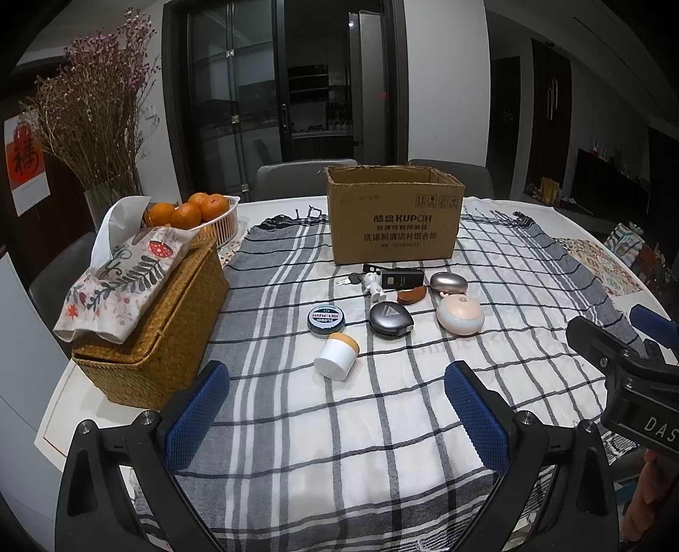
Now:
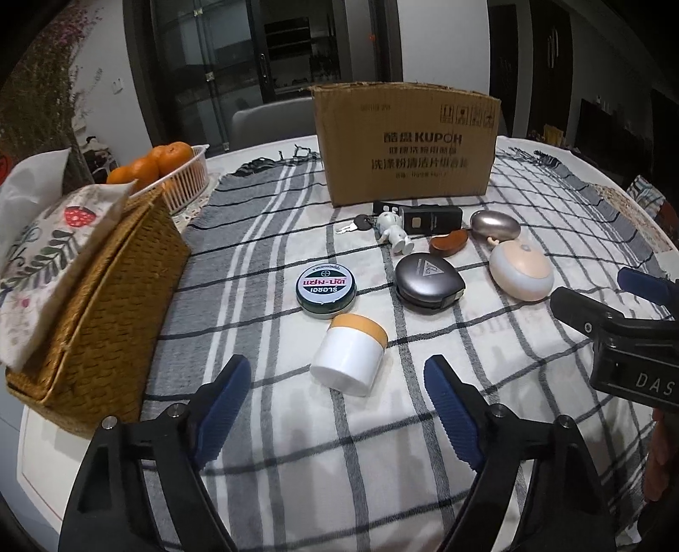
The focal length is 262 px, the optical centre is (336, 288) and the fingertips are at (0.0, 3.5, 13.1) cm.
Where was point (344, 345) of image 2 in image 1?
[335, 349]
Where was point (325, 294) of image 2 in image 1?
[325, 323]
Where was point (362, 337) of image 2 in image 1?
[346, 346]
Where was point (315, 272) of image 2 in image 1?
[319, 309]
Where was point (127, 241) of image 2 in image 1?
[196, 274]
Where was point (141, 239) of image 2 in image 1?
[204, 273]
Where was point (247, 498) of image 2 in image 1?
[267, 438]
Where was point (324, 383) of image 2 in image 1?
[321, 372]
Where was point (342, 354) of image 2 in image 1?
[333, 354]
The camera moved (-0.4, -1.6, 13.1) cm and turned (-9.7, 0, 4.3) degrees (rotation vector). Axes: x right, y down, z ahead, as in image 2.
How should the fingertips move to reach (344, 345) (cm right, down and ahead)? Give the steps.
In image 1: (335, 349)
Lens distortion: small
Corrected for the turn = (335, 349) rotated by (9.7, 0, -4.3) degrees = (338, 304)
Disparity in y = 304 - 345 = -41 px
Pixels from centre = 304 - 288 = 16 px
Depth = (focal length × move down - pixels from centre × move ahead) / disparity = (262 × (-1.6) - 16 × 13.1) / (-41) = (-419.2 - 209.6) / (-41) = -628.8 / (-41) = 15.3 cm
Right of the camera = (x - centre x) × depth / focal length = (344 - 336) × 15.3 / 262 = 0.5 cm
Down from the camera = (y - centre y) × depth / focal length = (345 - 288) × 15.3 / 262 = 3.3 cm
From the fingertips = (right, down, depth) - fingertips = (0.5, 3.3, 15.3) - (0.0, 3.5, 13.1) = (0.5, -0.2, 2.2) cm
Would the fingertips close on that exact spot? no
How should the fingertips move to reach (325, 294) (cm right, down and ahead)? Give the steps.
In image 1: (325, 323)
Lens distortion: small
Corrected for the turn = (325, 323) rotated by (9.7, 0, -4.3) degrees = (326, 279)
Disparity in y = 279 - 294 = -15 px
Pixels from centre = 279 - 288 = -9 px
Depth = (focal length × move down - pixels from centre × move ahead) / disparity = (262 × (-1.6) - (-9) × 13.1) / (-15) = (-419.2 - (-117.9)) / (-15) = -301.3 / (-15) = 20.1 cm
Right of the camera = (x - centre x) × depth / focal length = (325 - 336) × 20.1 / 262 = -0.8 cm
Down from the camera = (y - centre y) × depth / focal length = (294 - 288) × 20.1 / 262 = 0.5 cm
From the fingertips = (right, down, depth) - fingertips = (-0.8, 0.5, 20.1) - (0.0, 3.5, 13.1) = (-0.8, -3.0, 7.0) cm
Would the fingertips close on that exact spot? no
